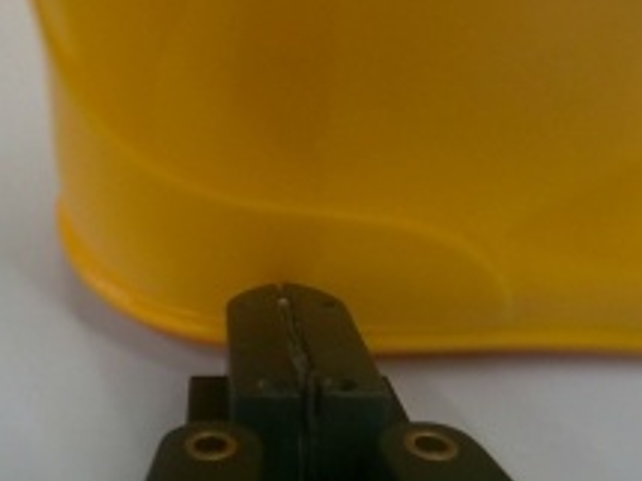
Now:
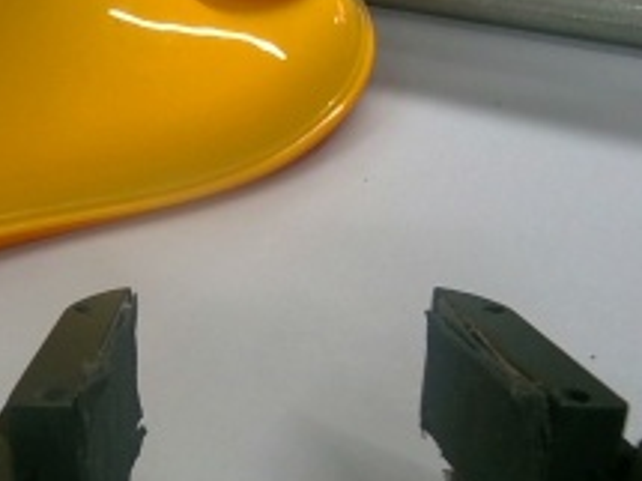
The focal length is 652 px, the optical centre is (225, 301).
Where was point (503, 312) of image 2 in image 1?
on the gripper
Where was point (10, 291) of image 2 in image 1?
[496, 398]
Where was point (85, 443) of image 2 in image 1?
on the gripper
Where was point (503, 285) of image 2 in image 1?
out of view
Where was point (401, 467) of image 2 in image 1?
out of view
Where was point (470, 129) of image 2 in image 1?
out of view
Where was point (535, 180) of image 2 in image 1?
out of view
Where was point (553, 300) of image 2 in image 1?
out of view
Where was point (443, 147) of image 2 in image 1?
out of view
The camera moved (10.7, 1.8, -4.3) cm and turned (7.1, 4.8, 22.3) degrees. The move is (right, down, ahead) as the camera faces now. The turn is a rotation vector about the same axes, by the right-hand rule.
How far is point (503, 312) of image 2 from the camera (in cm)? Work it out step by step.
Match in image 1: it moves with the camera, so can't triangulate
Estimated depth: about 8.9 cm
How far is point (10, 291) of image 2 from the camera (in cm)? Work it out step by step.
Match in image 1: (496, 398)
Lens distortion: small
Corrected for the turn = (496, 398) rotated by (-7.1, -4.8, -22.3) degrees = (470, 377)
Shift in x = 470 - 10 = 460 px
Pixels from centre = 470 - 225 = 245 px
Depth = (focal length * move right - pixels from centre * move ahead) / shift = (652 * 10.7 - 245 * (-4.3)) / 460 = (6976.4 - (-1053.5)) / 460 = 8029.9 / 460 = 17.5 cm
